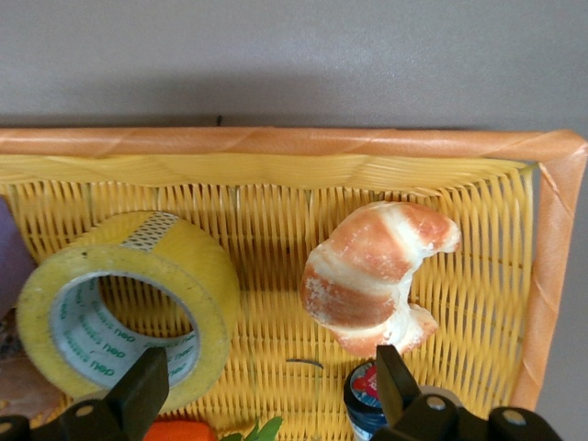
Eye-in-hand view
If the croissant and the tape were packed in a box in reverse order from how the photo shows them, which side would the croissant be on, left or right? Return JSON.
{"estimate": "left"}
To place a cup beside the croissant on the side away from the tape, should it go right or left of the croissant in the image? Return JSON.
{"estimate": "right"}
